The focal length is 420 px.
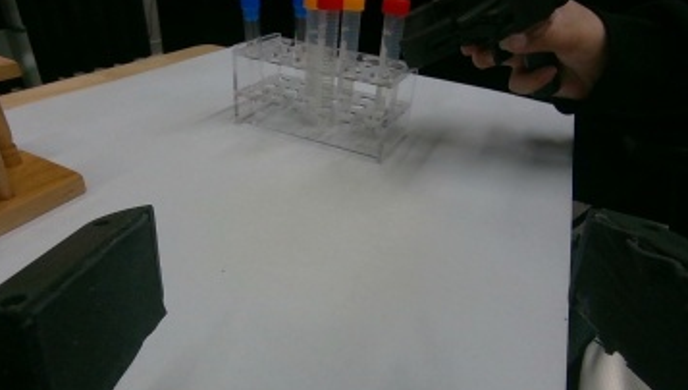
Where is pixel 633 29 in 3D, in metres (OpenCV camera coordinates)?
(0.240, -0.137, 0.361)

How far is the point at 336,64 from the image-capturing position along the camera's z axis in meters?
0.369

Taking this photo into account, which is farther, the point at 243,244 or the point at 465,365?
the point at 243,244

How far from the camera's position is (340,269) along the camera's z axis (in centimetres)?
24.8

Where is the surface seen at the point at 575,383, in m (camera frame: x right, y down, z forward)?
(0.111, 0.091, 0.203)

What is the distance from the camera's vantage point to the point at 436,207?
0.319 m

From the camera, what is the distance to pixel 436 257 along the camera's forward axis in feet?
0.878

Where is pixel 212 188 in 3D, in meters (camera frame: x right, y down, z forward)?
(-0.098, -0.005, 0.308)

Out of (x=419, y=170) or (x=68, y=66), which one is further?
(x=68, y=66)

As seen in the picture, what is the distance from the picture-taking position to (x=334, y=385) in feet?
0.599

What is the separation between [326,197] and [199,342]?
14.9cm

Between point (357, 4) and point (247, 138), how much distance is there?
0.154 m

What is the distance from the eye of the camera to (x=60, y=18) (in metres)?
1.944

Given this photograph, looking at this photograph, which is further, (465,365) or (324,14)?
(324,14)

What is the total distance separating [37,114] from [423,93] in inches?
17.10

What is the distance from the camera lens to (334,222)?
28.7cm

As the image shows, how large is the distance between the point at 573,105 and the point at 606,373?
0.281 metres

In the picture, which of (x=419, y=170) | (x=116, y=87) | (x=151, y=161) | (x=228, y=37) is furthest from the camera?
(x=228, y=37)

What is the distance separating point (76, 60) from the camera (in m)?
2.078

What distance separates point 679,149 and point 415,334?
338 mm

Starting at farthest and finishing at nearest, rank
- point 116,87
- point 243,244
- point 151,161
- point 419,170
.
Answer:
1. point 116,87
2. point 419,170
3. point 151,161
4. point 243,244

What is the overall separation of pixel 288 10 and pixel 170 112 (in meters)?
0.950

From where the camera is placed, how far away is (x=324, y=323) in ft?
0.694
